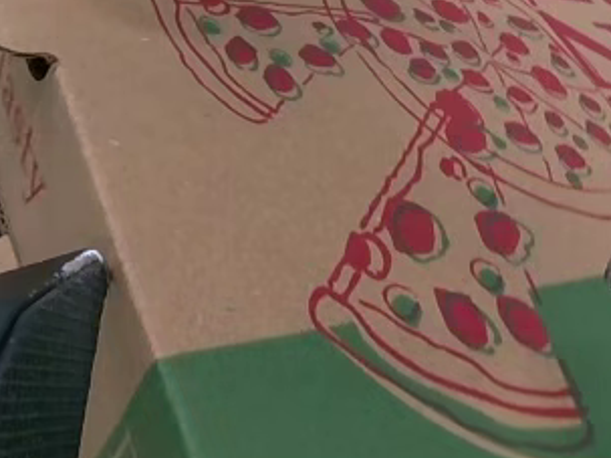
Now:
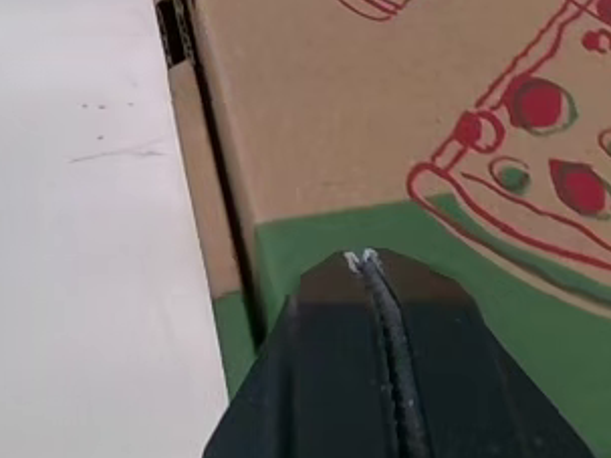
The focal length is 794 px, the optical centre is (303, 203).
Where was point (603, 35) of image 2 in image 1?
[456, 162]
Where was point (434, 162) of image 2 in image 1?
[332, 287]
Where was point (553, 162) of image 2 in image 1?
[437, 291]
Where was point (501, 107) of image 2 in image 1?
[383, 230]
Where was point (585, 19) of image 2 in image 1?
[439, 144]
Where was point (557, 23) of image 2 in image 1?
[416, 145]
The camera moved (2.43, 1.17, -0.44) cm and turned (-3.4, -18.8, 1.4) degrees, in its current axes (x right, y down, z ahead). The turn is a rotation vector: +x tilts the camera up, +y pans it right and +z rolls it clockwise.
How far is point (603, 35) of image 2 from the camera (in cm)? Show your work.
Same point in image 1: (456, 162)
Lens distortion: small
Corrected for the turn = (456, 162) rotated by (3.4, 18.8, -1.4) degrees = (756, 98)
Parallax in x = 756 − 603 = 153 px
Pixels from centre = 756 − 303 = 453 px
Depth = (focal length × move right − pixels from centre × move ahead) / parallax = (794 × 2.43 − 453 × (-0.44)) / 153 = (1929.42 − (-199.32)) / 153 = 2128.74 / 153 = 13.9 cm
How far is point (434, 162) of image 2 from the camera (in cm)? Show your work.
Same point in image 1: (332, 287)
Lens distortion: small
Corrected for the turn = (332, 287) rotated by (3.4, 18.8, -1.4) degrees = (607, 239)
Parallax in x = 607 − 434 = 173 px
Pixels from centre = 607 − 303 = 304 px
Depth = (focal length × move right − pixels from centre × move ahead) / parallax = (794 × 2.43 − 304 × (-0.44)) / 173 = (1929.42 − (-133.76)) / 173 = 2063.18 / 173 = 11.9 cm
